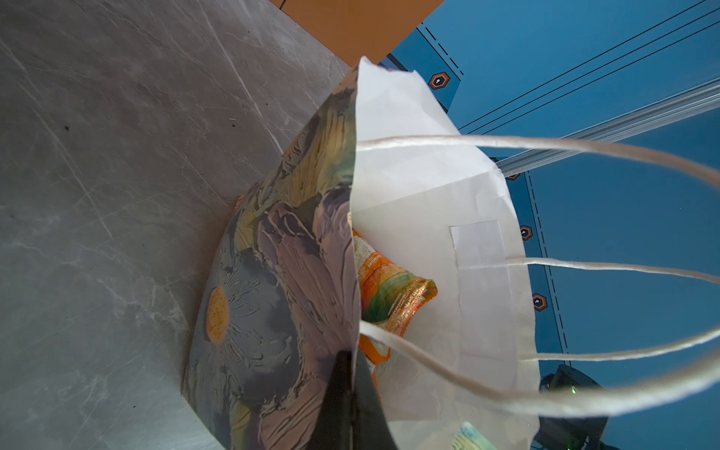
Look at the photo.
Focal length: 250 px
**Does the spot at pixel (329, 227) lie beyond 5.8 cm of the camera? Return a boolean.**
true

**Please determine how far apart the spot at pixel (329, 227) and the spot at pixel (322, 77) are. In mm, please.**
464 mm

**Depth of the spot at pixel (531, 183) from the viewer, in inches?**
32.2 in

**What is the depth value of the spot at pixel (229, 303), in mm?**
175 mm

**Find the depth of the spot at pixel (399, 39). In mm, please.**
490 mm

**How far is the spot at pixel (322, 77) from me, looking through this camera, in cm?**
48.0 cm

